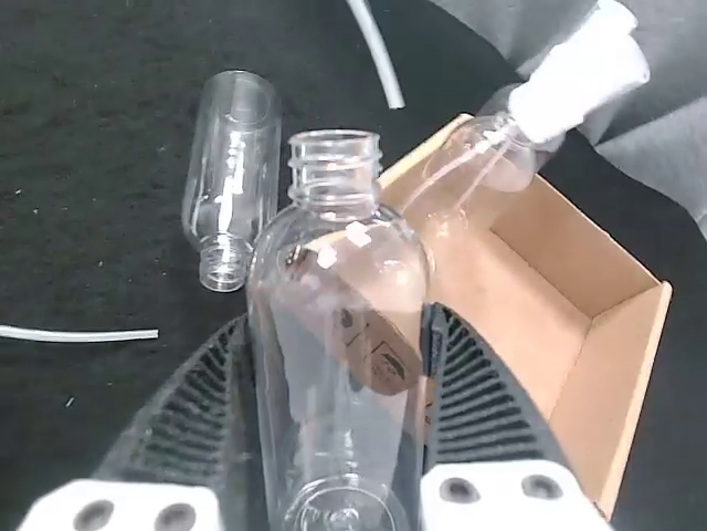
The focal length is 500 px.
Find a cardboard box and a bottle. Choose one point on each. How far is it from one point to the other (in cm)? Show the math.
Cardboard box: at (570, 310), depth ~ 30.9 cm
Bottle: at (337, 281), depth ~ 10.7 cm
Offset across the image ~ 14.1 cm
Depth offset = 30.9 - 10.7 = 20.2 cm
Straight-line distance = sqrt(offset across the image**2 + depth offset**2) = sqrt(14.1**2 + 20.2**2) = 24.6 cm
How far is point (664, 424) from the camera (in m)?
0.293
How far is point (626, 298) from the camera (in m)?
0.293
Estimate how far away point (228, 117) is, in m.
0.236
